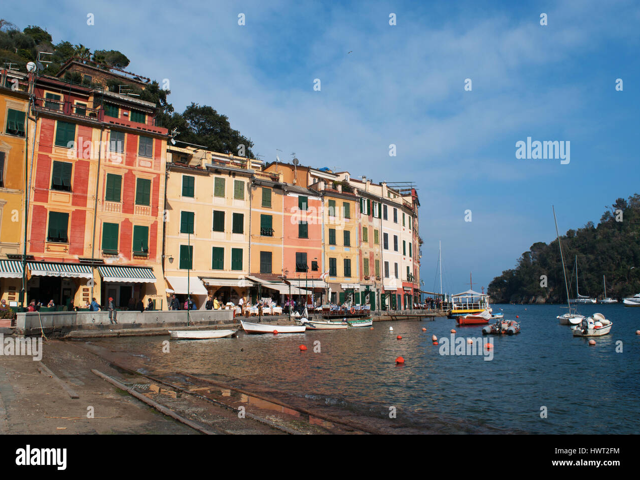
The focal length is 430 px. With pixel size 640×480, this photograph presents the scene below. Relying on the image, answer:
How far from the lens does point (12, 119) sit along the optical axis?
27.8m

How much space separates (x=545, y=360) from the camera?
2236 centimetres

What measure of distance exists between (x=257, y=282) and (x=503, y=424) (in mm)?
28216

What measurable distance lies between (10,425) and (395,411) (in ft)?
28.4

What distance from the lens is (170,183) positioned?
3506cm

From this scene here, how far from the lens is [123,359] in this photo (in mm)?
18471

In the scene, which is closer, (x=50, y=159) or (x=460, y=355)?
(x=460, y=355)

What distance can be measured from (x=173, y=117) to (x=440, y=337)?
142ft

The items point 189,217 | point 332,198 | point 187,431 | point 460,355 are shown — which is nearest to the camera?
point 187,431

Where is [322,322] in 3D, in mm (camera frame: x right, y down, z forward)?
(202, 6840, 36033)

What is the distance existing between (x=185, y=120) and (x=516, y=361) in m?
50.6

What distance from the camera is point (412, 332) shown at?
37356 millimetres

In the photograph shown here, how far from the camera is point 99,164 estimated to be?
1202 inches

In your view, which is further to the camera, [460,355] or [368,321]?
[368,321]

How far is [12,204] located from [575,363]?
110 ft

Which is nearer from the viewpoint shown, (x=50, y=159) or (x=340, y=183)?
(x=50, y=159)

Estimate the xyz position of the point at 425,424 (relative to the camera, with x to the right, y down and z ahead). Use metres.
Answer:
(2.61, 4.56, 10.76)

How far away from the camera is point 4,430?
6.77 m

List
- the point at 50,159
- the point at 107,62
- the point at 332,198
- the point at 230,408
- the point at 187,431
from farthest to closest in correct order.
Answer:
1. the point at 107,62
2. the point at 332,198
3. the point at 50,159
4. the point at 230,408
5. the point at 187,431

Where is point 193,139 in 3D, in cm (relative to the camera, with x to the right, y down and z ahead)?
(-1592, -1262, 5466)

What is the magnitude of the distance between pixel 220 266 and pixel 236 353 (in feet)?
51.4

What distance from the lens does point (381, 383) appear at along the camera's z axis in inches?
619

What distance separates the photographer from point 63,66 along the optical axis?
4635cm
